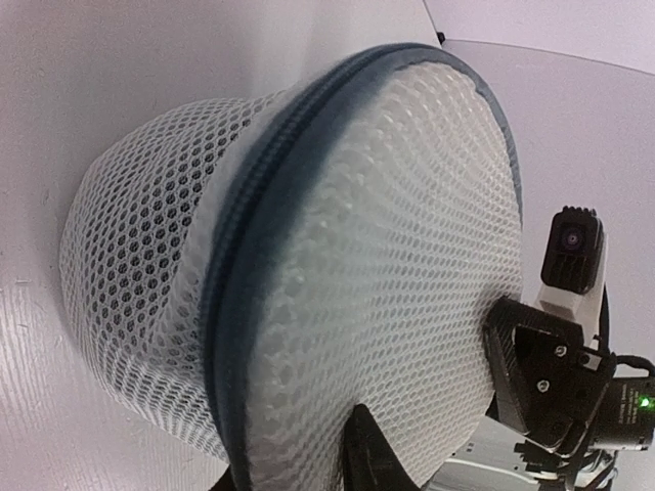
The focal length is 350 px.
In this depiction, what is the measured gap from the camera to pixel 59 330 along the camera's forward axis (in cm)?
11.8

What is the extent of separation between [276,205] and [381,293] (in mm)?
38

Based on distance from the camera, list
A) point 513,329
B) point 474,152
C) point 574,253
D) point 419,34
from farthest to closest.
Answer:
point 419,34 > point 574,253 > point 513,329 > point 474,152

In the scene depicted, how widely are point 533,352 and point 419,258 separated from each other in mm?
117

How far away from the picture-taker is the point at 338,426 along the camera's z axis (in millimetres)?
73

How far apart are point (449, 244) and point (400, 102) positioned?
48 mm

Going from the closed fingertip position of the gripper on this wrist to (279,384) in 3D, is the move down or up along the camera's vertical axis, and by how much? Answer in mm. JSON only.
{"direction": "up", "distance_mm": 27}

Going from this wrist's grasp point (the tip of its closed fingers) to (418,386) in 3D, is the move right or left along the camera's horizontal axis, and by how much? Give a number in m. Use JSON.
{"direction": "right", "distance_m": 0.032}

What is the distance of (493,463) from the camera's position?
433 mm

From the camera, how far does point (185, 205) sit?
92mm

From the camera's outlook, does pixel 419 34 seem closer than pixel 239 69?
No

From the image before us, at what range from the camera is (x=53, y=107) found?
98mm

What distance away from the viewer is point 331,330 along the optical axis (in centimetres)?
6.7

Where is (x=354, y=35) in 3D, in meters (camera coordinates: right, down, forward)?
(0.033, -0.192, 0.288)

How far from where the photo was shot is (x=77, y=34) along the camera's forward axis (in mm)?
96

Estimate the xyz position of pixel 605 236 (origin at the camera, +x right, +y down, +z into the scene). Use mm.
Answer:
(188, -2, 176)

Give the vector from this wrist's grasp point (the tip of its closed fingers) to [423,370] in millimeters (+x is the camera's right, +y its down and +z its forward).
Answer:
(34, -11, 9)

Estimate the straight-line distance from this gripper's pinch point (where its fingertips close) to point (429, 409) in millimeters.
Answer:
42

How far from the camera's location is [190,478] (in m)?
0.211

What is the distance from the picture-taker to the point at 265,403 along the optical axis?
2.20 inches

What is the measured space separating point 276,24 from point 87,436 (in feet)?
0.868

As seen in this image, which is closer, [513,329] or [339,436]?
[339,436]

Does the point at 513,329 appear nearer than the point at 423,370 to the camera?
No

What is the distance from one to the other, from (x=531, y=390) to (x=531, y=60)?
0.740m

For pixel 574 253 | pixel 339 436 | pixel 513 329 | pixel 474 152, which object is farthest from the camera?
pixel 574 253

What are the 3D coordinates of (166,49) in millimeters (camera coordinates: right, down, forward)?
(-71, -88, 135)

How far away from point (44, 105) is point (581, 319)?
29.3 centimetres
